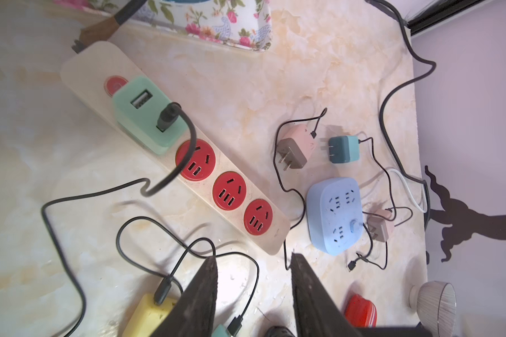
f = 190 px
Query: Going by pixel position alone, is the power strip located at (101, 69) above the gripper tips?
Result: yes
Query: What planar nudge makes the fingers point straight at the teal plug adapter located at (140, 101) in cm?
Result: left: 6.7, up: 6.8
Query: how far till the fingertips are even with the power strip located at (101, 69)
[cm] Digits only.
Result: 9.6
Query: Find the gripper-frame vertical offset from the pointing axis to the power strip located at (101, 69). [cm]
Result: up: 8.3
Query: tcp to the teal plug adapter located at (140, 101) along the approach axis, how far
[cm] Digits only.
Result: 5.5
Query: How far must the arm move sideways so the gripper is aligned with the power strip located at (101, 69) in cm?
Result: left: 11.5
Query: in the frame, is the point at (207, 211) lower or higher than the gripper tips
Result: higher
